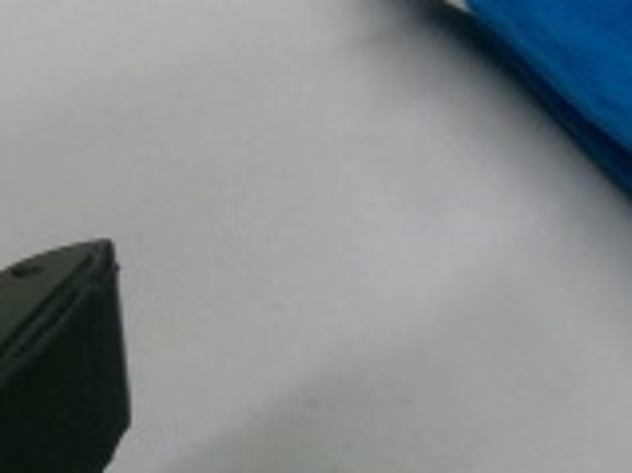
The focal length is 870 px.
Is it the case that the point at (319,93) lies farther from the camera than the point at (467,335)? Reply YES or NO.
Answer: YES
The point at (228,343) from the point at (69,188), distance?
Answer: Approximately 4.3 cm
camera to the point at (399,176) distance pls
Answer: Approximately 16.8 cm
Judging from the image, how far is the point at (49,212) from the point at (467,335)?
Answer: Approximately 7.8 cm
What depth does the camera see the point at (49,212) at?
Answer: Approximately 16.0 cm
